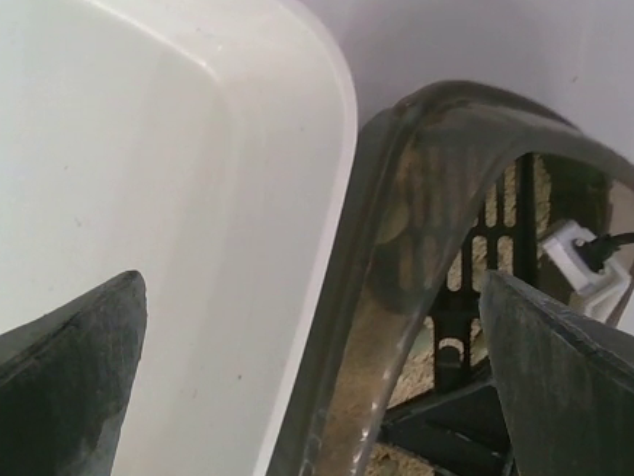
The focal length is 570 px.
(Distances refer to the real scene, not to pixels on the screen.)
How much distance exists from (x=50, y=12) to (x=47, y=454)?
224 millimetres

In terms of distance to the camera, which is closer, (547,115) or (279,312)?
(279,312)

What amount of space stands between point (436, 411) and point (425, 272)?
0.096 metres

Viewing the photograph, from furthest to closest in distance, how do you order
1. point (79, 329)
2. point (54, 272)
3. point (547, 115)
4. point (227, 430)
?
point (547, 115), point (227, 430), point (54, 272), point (79, 329)

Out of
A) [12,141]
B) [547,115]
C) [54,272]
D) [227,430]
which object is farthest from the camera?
[547,115]

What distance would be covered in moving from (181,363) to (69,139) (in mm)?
140

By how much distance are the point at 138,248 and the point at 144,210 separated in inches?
0.81

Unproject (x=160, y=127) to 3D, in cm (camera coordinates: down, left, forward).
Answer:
(-5.8, 8.2, 29.6)

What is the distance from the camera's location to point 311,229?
27.9 centimetres

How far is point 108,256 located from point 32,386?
0.214 meters

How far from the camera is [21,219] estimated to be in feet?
0.881

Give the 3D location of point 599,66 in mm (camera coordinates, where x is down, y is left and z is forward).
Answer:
(-160, -263, 515)

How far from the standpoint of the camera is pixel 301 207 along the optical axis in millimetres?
287

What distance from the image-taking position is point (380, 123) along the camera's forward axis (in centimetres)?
32.5

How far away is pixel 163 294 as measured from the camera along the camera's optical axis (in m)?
0.319

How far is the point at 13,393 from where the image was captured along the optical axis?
3.42 inches

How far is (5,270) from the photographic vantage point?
10.62 inches

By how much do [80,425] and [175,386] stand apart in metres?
0.229

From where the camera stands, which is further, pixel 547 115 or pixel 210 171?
pixel 547 115

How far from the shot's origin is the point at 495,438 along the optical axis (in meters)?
0.328

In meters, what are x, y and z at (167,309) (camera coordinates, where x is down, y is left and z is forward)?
(0.040, 0.084, 0.322)

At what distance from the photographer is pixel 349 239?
313mm

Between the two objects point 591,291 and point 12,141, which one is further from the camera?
point 591,291
